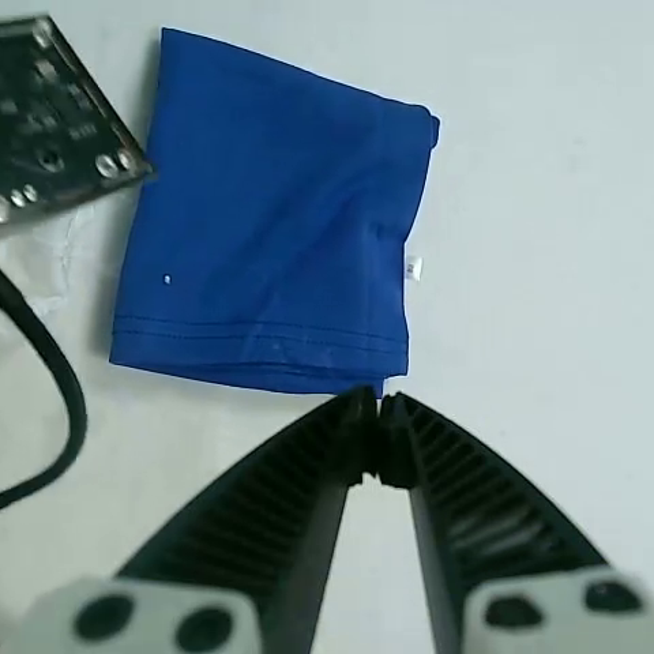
The blue shirt is approximately 13.1 cm in width.
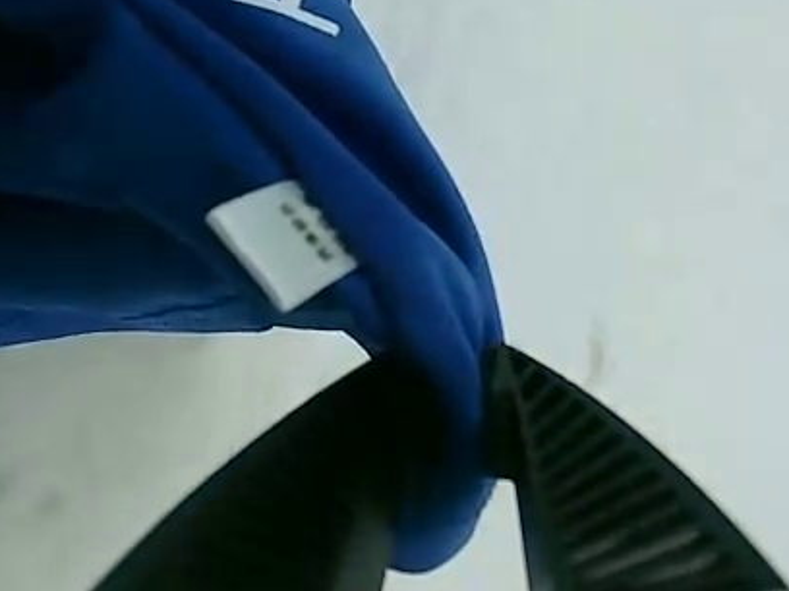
The label is approximately 1.7 cm in width.
